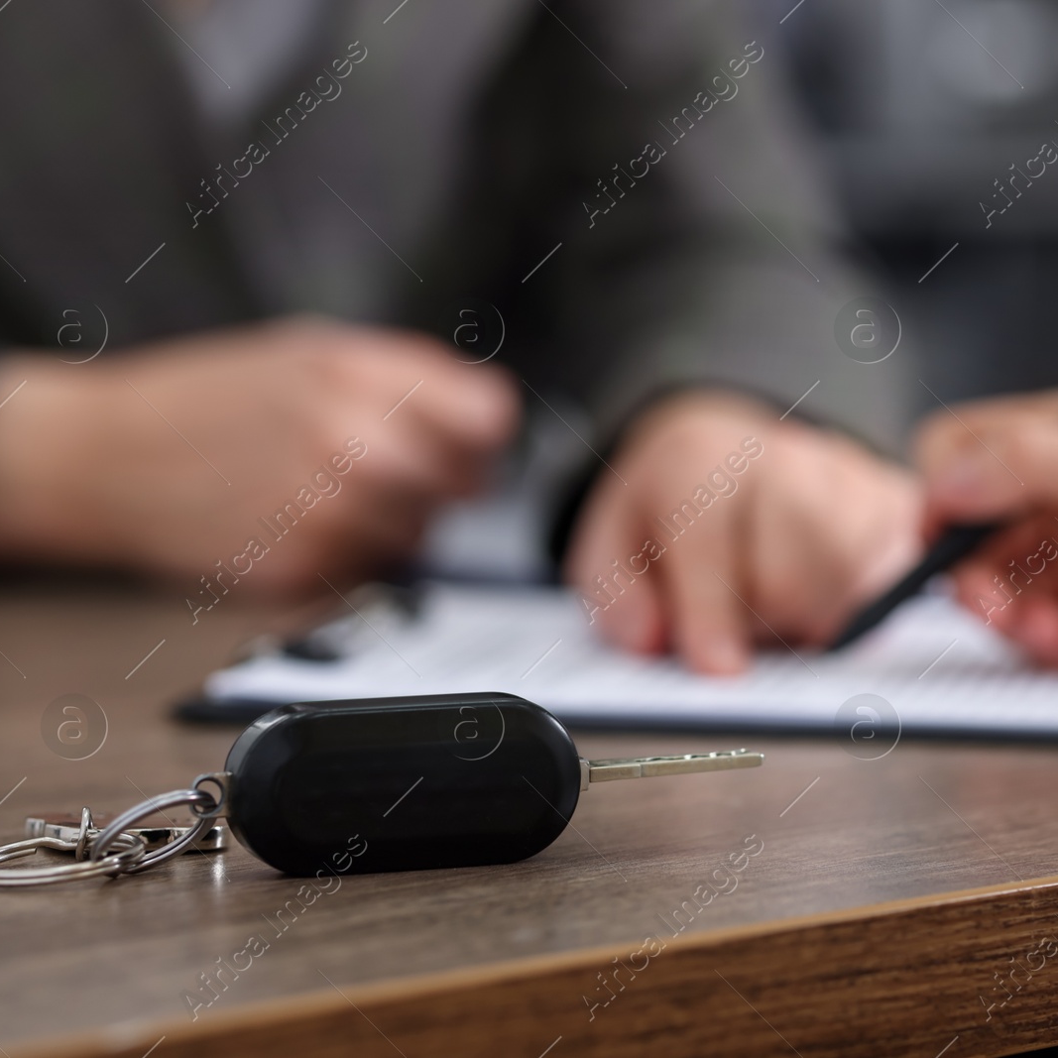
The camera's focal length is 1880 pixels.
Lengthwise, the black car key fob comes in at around 3.4 in.
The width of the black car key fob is 1.1 in.
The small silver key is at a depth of 12.9 in.
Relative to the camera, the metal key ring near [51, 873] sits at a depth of 12.0 in.
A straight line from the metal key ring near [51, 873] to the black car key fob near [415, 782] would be 2.4 in long.
